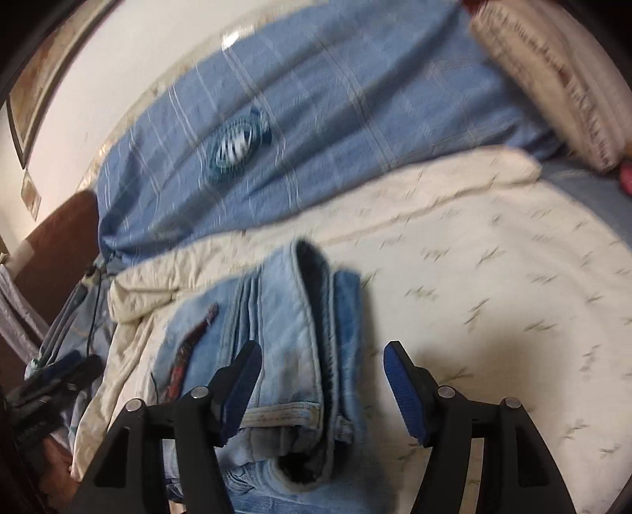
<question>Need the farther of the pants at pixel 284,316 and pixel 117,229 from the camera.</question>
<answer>Pixel 117,229</answer>
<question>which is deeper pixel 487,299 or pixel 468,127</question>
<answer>Pixel 468,127</answer>
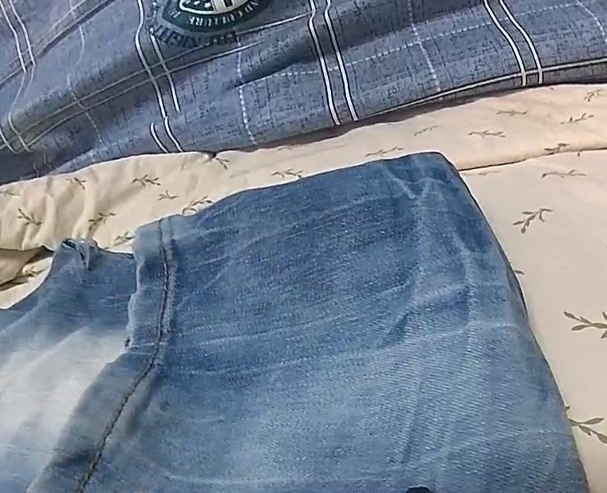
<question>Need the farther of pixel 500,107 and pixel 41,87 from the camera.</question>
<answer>Pixel 41,87</answer>
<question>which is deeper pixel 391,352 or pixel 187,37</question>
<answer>Pixel 187,37</answer>
